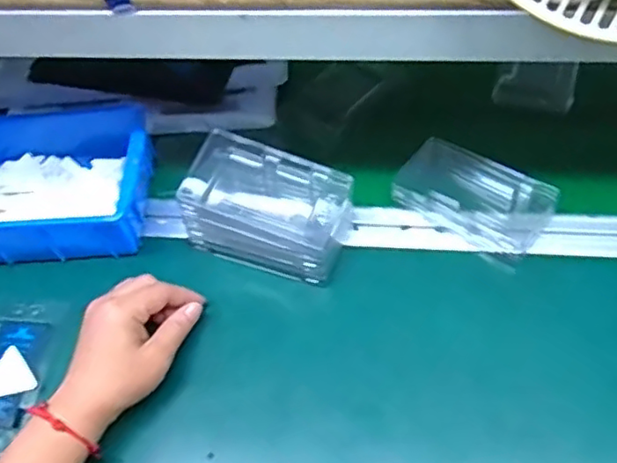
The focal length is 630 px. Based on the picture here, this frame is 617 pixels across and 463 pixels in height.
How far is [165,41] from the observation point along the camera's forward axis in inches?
17.44

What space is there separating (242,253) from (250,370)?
99mm

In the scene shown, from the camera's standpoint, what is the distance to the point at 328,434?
1.571 ft

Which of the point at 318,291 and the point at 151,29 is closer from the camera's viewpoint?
the point at 151,29

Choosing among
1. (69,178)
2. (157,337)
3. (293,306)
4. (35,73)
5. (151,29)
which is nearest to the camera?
(151,29)

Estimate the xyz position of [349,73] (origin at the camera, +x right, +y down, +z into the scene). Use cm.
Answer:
(4.3, -16.4, 65.5)

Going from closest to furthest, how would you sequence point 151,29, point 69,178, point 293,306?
point 151,29
point 293,306
point 69,178

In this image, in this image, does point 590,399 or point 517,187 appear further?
point 517,187

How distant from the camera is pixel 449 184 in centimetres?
55.6

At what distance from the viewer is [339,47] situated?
43.3 cm

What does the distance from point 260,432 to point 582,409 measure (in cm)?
23.8

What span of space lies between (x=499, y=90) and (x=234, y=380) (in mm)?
380

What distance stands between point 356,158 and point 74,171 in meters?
0.275

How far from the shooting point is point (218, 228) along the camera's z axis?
0.535 meters

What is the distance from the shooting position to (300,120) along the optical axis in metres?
0.650

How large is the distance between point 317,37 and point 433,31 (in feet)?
0.266

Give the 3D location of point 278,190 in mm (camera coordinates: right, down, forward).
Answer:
(-26, -36, 559)

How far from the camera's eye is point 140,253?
1.879ft

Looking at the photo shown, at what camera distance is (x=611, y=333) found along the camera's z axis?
0.484m

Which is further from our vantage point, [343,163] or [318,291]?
[343,163]

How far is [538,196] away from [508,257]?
6.1 centimetres

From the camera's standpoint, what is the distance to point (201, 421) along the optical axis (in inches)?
19.22

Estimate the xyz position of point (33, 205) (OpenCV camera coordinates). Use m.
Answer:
(-0.262, -0.025, 0.609)
